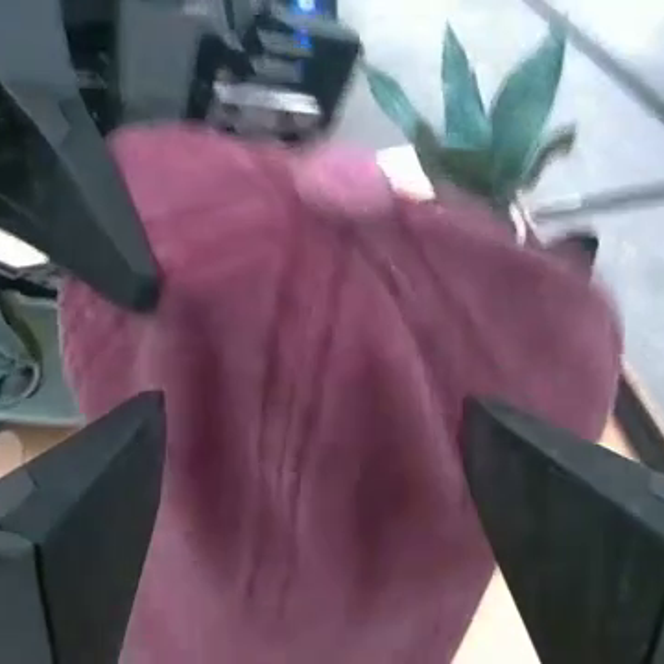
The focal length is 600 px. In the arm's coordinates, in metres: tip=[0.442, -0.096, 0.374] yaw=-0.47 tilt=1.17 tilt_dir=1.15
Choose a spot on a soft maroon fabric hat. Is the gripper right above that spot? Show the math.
Soft maroon fabric hat: pixel (360, 305)
Where the gripper would land: (315, 475)
Error right in the image ≈ 0.011 m
Error up in the image ≈ 0.018 m
Image right, in the arm's axes = (cos(yaw), sin(yaw)) = (cos(-0.47), sin(-0.47)) = (0.892, -0.453)
Image up, in the arm's axes = (-sin(yaw), cos(yaw)) = (0.453, 0.892)
Move = error right × image right + error up × image up = 0.011 × (0.892, -0.453) + 0.018 × (0.453, 0.892) = (0.018, 0.011) m
Goal = tip + move = (0.442, -0.096) + (0.018, 0.011) = (0.460, -0.085) m
Distance to move = √(0.018² + 0.011²) = 0.021 m
Lined up (within 0.02 m)? 0.021 ≥ 0.02, so no
